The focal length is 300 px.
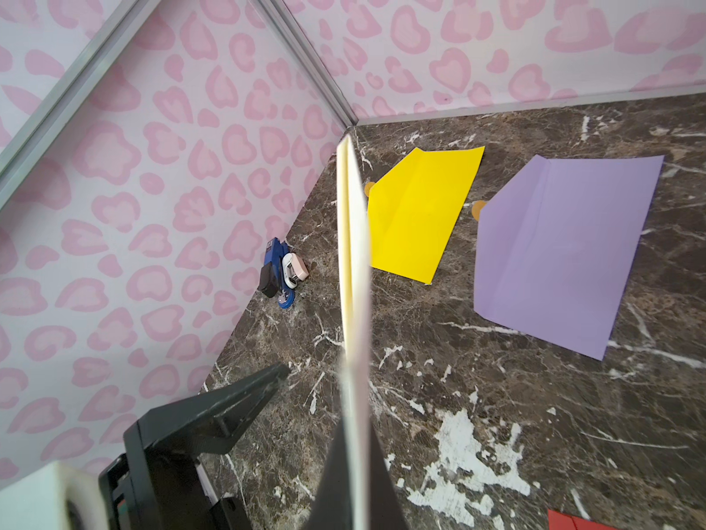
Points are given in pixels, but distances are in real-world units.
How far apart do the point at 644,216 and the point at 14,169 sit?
0.752 meters

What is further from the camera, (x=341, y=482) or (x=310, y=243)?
(x=310, y=243)

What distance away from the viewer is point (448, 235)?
43.1cm

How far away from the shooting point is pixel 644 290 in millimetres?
285

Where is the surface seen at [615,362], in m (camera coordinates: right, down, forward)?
(0.242, 0.084, 0.274)

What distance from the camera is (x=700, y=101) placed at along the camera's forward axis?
327 mm

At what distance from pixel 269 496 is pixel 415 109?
67.9 centimetres

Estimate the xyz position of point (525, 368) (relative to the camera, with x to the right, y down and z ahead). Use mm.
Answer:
(180, 101, 311)

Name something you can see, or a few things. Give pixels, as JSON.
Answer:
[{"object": "envelope", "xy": [351, 257]}]

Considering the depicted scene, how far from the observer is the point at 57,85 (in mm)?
391

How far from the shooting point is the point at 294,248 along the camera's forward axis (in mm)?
625

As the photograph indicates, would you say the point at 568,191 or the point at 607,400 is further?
the point at 568,191

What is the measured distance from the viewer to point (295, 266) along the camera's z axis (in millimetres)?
559

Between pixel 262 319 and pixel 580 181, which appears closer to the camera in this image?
pixel 580 181

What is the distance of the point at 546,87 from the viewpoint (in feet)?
1.457

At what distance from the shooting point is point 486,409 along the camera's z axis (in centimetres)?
31.5

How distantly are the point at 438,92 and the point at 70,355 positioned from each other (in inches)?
30.41

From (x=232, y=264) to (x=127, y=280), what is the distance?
186mm
